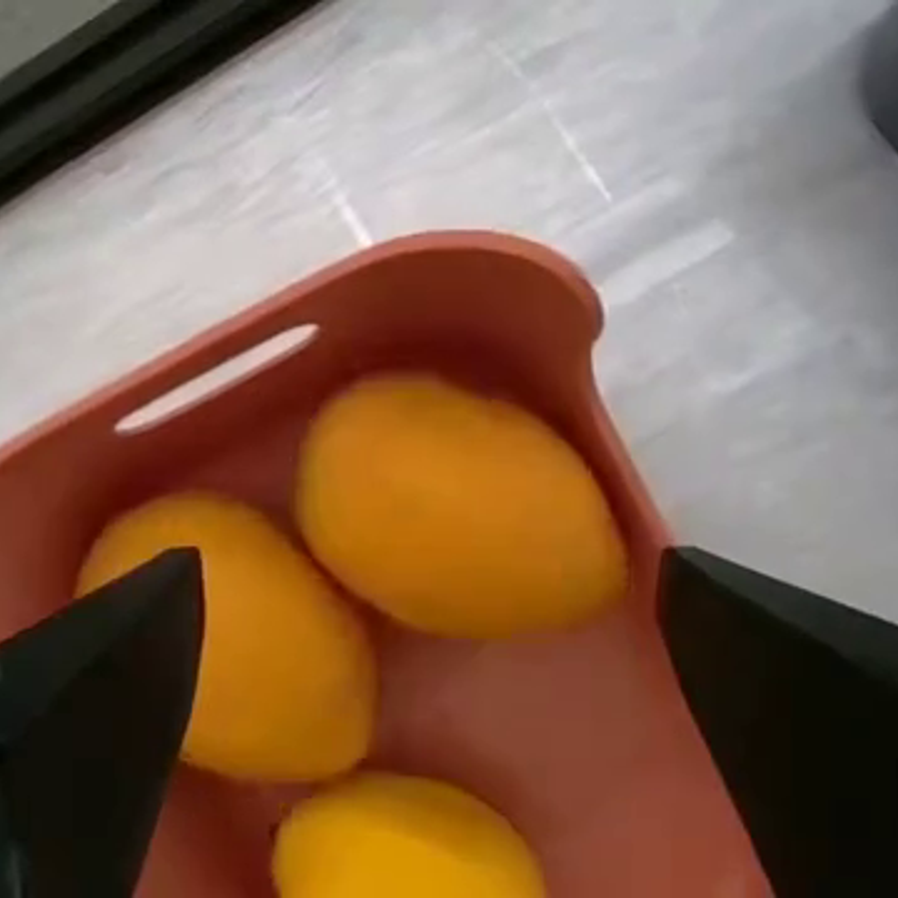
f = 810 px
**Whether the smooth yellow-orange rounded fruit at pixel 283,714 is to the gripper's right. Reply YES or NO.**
NO

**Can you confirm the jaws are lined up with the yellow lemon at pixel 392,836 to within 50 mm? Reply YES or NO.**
NO

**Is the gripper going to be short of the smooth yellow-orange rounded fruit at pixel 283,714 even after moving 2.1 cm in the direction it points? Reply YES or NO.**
YES

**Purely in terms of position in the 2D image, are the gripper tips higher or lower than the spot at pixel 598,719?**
The gripper tips are higher in the 2D image.

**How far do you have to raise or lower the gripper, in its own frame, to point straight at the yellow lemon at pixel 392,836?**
It's 3 in down in the gripper's frame.

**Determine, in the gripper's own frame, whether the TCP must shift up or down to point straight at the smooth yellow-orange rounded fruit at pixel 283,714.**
It's down in the gripper's frame.

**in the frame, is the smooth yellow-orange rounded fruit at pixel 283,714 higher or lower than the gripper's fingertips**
In the frame, the smooth yellow-orange rounded fruit at pixel 283,714 appears lower than the gripper's fingertips.

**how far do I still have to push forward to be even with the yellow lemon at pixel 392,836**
About 2 in, forward only.

